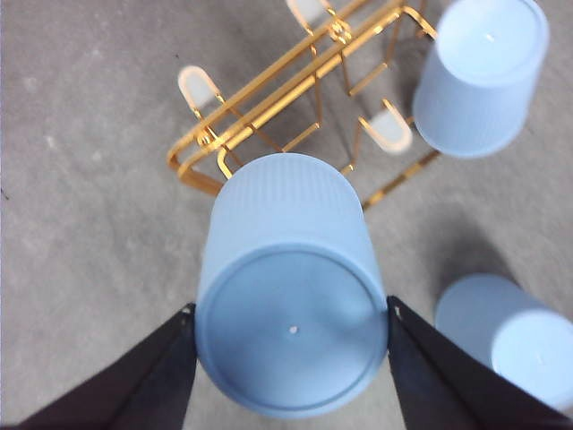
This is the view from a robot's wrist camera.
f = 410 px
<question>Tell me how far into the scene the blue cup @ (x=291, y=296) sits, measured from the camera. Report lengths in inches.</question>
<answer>4.5</answer>
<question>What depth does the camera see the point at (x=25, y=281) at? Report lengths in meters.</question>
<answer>0.422</answer>
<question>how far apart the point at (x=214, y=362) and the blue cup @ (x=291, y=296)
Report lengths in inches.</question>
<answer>1.2</answer>
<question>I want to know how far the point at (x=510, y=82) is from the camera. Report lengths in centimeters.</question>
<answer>22.5</answer>
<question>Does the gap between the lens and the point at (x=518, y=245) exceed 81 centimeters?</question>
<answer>no</answer>
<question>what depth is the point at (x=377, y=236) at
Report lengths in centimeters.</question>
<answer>37.2</answer>
